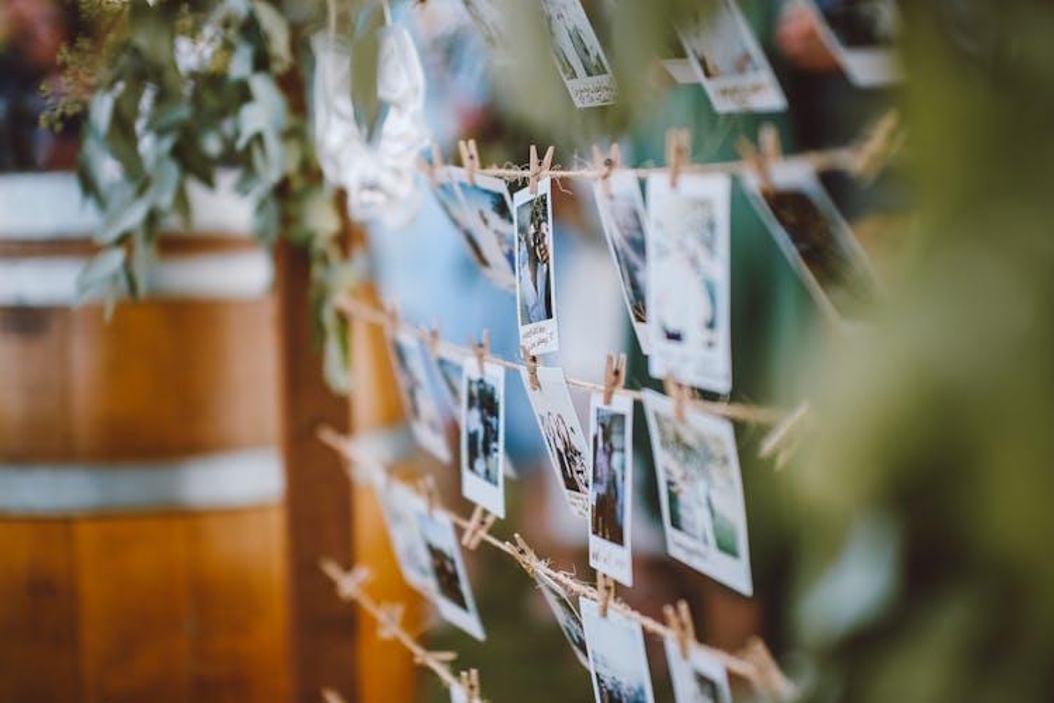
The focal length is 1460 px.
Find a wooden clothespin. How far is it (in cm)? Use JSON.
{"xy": [879, 146], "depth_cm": 51.6}
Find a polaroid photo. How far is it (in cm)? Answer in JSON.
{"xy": [692, 280], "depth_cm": 60.0}
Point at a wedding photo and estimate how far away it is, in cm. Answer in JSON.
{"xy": [612, 488], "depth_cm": 67.6}
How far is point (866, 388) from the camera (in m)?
0.47
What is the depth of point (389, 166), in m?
0.87
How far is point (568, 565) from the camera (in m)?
0.75
